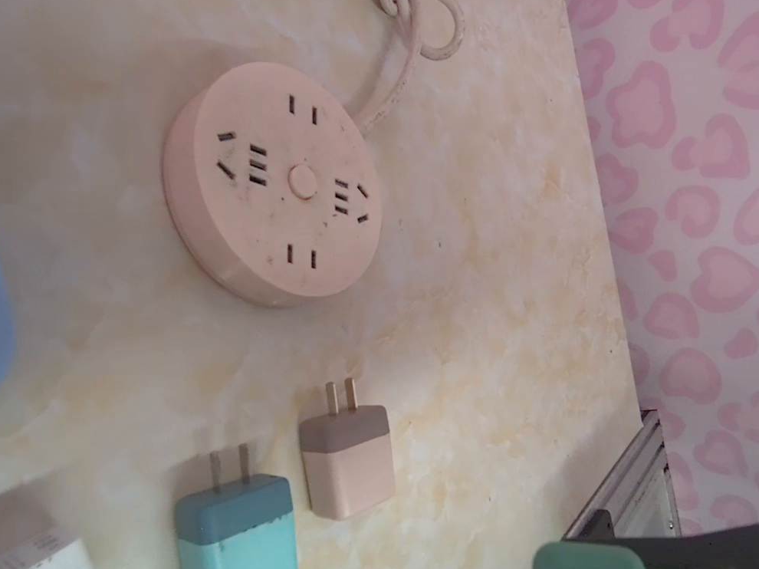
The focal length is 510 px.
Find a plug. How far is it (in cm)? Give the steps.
Pixel: (343, 438)
Edges: (303, 456), (390, 440)
Span in pixels = sqrt((390 - 303)**2 + (456 - 440)**2) = 88 px
True span ~ 4.4 cm
Depth = focal length * true span / span in pixels = 510 * 4.4 / 88 = 25.5 cm
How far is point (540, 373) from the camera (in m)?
0.45
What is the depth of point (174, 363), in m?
0.22
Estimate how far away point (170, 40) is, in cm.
22.6
